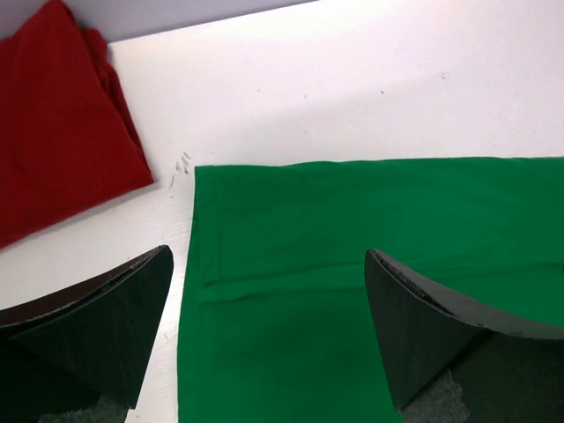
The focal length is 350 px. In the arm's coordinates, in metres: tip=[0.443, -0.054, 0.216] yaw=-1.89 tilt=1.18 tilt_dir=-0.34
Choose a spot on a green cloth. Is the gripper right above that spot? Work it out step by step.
Green cloth: pixel (278, 344)
Going straight down, the gripper lands at: (266, 289)
Gap right in the image ~ 0.012 m
Gap up in the image ~ -0.050 m
Image right, in the arm's axes = (cos(yaw), sin(yaw)) = (cos(-1.89), sin(-1.89)) = (-0.314, -0.949)
Image up, in the arm's axes = (-sin(yaw), cos(yaw)) = (0.949, -0.314)
Move = gap right * image right + gap up * image up = 0.012 * (-0.314, -0.949) + (-0.050) * (0.949, -0.314) = (-0.051, 0.004) m
New position = tip + move = (0.443, -0.054) + (-0.051, 0.004) = (0.392, -0.050) m
Distance to move = sqrt((-0.051)**2 + 0.004**2) = 0.051 m
Lined up (within 0.02 m)? 0.051 >= 0.02, so no
